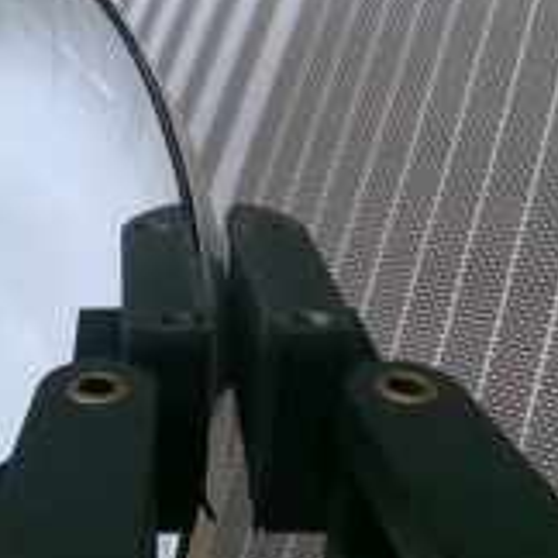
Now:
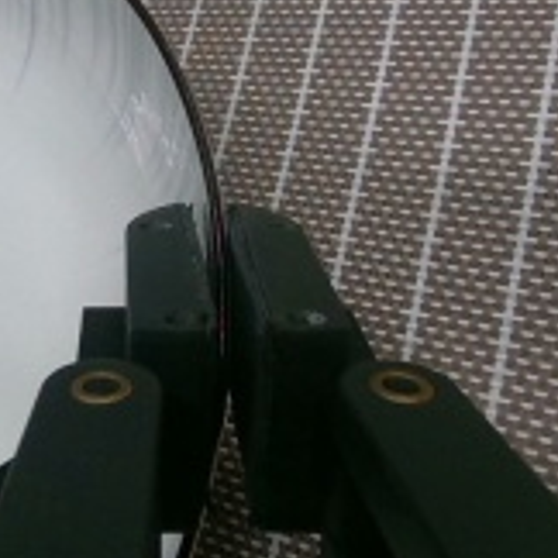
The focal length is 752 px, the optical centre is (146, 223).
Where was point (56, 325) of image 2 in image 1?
hidden
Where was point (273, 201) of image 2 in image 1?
[468, 238]
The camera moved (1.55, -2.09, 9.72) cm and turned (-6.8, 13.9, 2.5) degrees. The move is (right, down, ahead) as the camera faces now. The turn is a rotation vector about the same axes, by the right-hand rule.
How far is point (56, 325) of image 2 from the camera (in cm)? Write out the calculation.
Match in image 1: hidden, so can't triangulate
Depth by eye ≈ 12.5 cm
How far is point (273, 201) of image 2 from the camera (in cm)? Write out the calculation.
Match in image 1: (468, 238)
Lens distortion: small
With the camera's turn undone = (468, 238) rotated by (6.8, -13.9, -2.5) degrees = (268, 141)
Disparity in y = 141 - 201 = -60 px
Pixels from centre = 141 - 223 = -82 px
Depth = (focal length * move down - pixels from centre * move ahead) / disparity = (752 * (-2.09) - (-82) * 9.72) / (-60) = (-1571.68 - (-797.04)) / (-60) = -774.64 / (-60) = 12.9 cm
